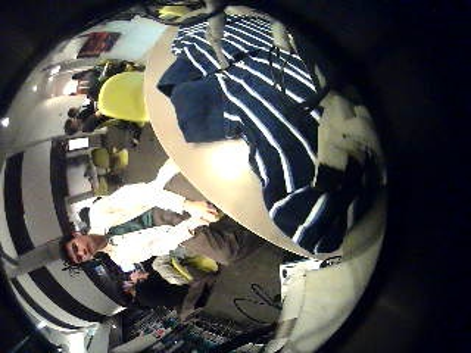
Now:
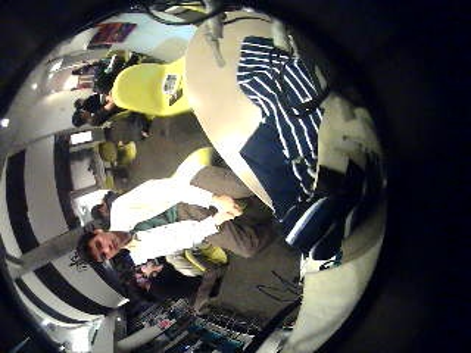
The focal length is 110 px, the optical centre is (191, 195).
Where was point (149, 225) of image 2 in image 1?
[125, 230]
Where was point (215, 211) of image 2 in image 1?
[189, 216]
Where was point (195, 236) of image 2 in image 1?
[170, 241]
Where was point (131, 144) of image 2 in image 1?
[124, 151]
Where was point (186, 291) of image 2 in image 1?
[170, 301]
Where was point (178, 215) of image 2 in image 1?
[153, 220]
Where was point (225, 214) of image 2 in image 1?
[199, 219]
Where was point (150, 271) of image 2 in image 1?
[137, 278]
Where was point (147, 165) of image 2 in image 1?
[138, 172]
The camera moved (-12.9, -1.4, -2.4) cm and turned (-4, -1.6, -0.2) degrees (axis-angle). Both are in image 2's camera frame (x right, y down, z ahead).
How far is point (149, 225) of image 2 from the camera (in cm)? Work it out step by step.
Same point in image 1: (125, 230)
Lens distortion: too large to triangulate
Depth ≈ 62.0 cm
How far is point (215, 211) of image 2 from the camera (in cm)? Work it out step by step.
Same point in image 1: (189, 216)
Lens distortion: small
With the camera's turn undone = (189, 216) rotated by (4, 1.6, 0.2) degrees = (192, 208)
Disparity in x = 192 - 215 = -23 px
Pixels from centre = 192 - 191 = 1 px
Depth = (focal length × move right - pixels from centre × move ahead) / disparity = (110 × (-12.9) - 1 × (-2.4)) / (-23) = (-1419 - (-2.4)) / (-23) = -1416.6 / (-23) = 61.6 cm
